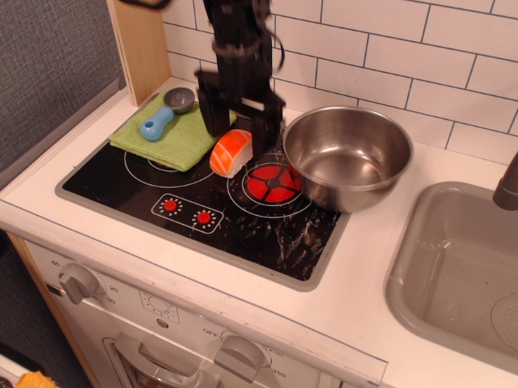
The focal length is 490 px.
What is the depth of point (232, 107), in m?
0.47
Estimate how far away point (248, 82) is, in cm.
43.7
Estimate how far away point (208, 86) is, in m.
0.47
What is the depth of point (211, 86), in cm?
47.0
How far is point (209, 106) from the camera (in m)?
0.47
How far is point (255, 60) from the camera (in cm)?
43.0
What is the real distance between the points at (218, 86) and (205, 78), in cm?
1.9
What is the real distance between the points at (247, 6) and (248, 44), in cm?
3.3
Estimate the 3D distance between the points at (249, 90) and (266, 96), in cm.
1.8
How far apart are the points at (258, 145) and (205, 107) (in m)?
0.07
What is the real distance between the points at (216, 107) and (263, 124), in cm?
6.8
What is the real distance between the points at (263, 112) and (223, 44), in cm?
6.9
